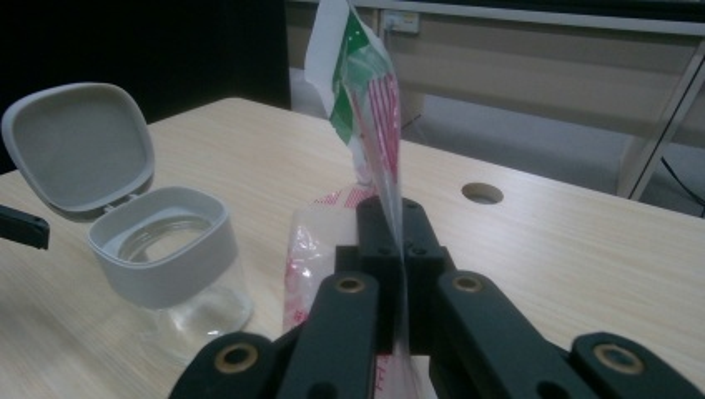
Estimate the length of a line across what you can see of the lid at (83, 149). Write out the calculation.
Physical size ≈ 7.7 cm
Endpoints: (53, 89), (110, 203)
Size in pixels = √((110 - 53)² + (203 - 89)²) = 127 px
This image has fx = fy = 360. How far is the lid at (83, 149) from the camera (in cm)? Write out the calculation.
Depth = focal length × physical size / size in pixels = 360 × 7.7 / 127 = 21.8 cm
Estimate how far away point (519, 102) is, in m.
1.65
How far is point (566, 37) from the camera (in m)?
1.44
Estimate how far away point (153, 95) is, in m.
1.05
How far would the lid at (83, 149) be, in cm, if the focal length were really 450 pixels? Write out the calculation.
Depth = focal length × physical size / size in pixels = 450 × 7.7 / 127 = 27.3 cm
